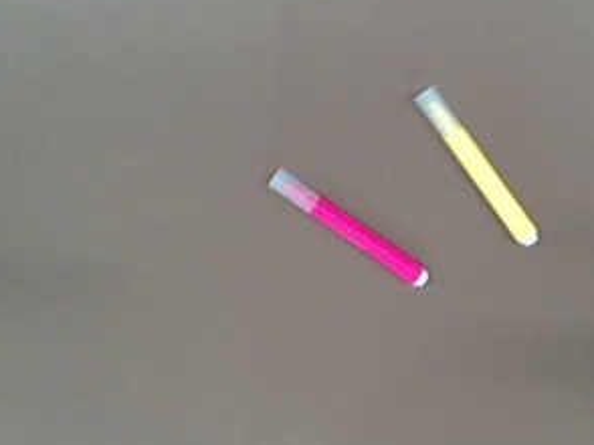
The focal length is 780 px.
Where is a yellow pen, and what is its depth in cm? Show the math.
Position in the image: (475, 164)
Edges: (423, 91), (533, 244)
Size in the image = sqrt((533 - 423)**2 + (244 - 91)**2) = 188 px
Physical size ~ 13.3 cm
Depth = focal length * physical size / size in the image = 780 * 13.3 / 188 = 55.2 cm
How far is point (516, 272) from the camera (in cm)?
56.9
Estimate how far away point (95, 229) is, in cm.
57.2
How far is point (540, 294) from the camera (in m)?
0.573
